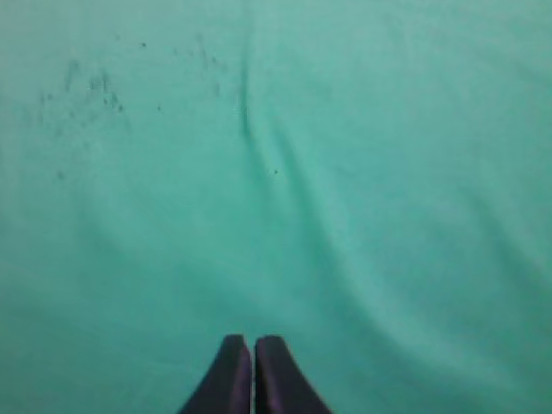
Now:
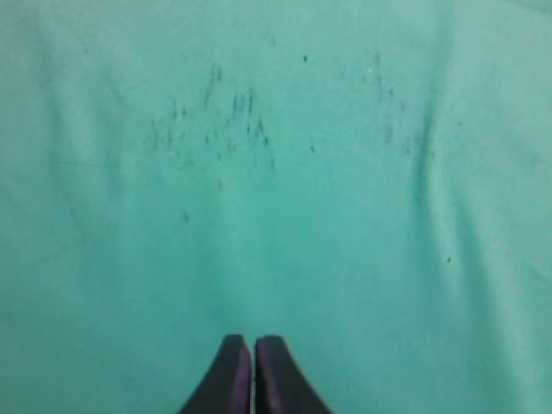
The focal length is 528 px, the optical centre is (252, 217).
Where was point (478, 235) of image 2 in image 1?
[294, 150]
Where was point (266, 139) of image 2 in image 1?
[121, 107]
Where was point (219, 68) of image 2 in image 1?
[75, 60]
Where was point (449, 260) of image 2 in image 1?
[275, 172]
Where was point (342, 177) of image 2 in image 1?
[185, 125]
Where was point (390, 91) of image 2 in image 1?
[213, 58]
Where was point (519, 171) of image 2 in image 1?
[317, 101]
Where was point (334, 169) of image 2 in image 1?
[178, 120]
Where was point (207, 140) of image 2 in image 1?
[72, 114]
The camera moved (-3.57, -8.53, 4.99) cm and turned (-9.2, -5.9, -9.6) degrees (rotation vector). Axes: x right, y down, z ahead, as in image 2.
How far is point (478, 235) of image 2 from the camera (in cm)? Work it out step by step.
Match in image 1: (294, 150)
Lens distortion: small
With the camera's turn undone = (294, 150) rotated by (9.2, 5.9, 9.6) degrees = (370, 73)
Parallax in y = 73 − 235 = -162 px
Pixels from centre = 73 − 217 = -144 px
Depth = (focal length × move down − pixels from centre × move ahead) ÷ parallax = (528 × (-8.53) − (-144) × 4.99) ÷ (-162) = (-4503.84 − (-718.56)) ÷ (-162) = -3785.28 ÷ (-162) = 23.4 cm
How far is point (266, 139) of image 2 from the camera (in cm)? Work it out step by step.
Match in image 1: (121, 107)
Lens distortion: small
With the camera's turn undone = (121, 107) rotated by (9.2, 5.9, 9.6) degrees = (200, 1)
Parallax in y = 1 − 139 = -138 px
Pixels from centre = 1 − 217 = -216 px
Depth = (focal length × move down − pixels from centre × move ahead) ÷ parallax = (528 × (-8.53) − (-216) × 4.99) ÷ (-138) = (-4503.84 − (-1077.84)) ÷ (-138) = -3426 ÷ (-138) = 24.8 cm
